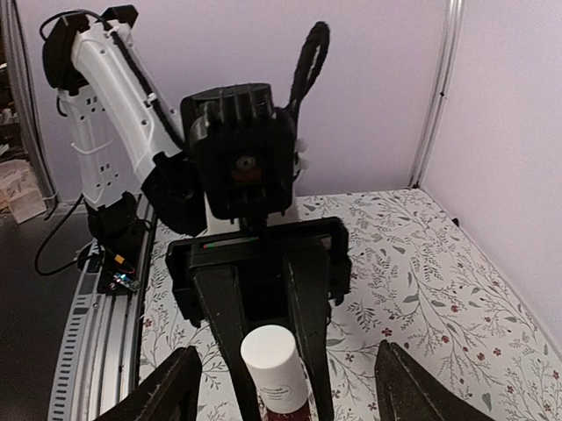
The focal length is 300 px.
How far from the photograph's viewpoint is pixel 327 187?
0.81 meters

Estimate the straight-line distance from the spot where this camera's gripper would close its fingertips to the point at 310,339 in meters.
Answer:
0.02

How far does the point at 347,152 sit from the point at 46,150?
0.77m

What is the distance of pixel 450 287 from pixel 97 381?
0.62 meters

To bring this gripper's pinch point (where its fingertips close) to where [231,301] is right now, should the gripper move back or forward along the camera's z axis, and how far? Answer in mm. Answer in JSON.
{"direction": "forward", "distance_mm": 30}

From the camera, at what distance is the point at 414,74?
0.66 metres

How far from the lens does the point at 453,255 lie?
0.58 metres

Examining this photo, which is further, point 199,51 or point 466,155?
point 466,155

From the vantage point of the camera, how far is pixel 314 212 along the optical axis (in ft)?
2.23

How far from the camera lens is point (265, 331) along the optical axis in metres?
0.08

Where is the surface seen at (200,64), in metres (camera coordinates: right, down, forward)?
(-0.168, -0.298, 0.556)

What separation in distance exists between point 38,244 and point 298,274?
684 millimetres

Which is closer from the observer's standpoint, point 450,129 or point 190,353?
point 190,353

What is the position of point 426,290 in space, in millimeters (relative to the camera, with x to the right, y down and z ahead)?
(268, 153, 497)

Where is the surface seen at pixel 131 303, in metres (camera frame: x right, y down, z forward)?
(-0.252, 0.158, 0.440)

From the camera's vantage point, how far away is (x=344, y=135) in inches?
28.68

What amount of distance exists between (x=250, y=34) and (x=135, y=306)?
21.99 inches

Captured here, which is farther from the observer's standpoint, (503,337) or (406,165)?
(406,165)

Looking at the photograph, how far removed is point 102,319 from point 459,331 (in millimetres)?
597

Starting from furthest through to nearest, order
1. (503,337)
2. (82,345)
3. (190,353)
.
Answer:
(503,337)
(82,345)
(190,353)

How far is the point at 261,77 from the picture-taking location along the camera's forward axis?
60.3cm

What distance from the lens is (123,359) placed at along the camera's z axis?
359 millimetres

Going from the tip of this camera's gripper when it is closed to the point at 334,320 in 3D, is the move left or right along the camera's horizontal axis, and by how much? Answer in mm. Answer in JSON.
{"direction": "right", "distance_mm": 81}

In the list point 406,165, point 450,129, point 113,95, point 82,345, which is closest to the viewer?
point 113,95

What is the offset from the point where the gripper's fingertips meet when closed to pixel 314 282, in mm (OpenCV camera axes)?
(13, -19, 35)

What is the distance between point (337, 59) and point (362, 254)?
43.1 centimetres

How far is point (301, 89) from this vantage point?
0.12 metres
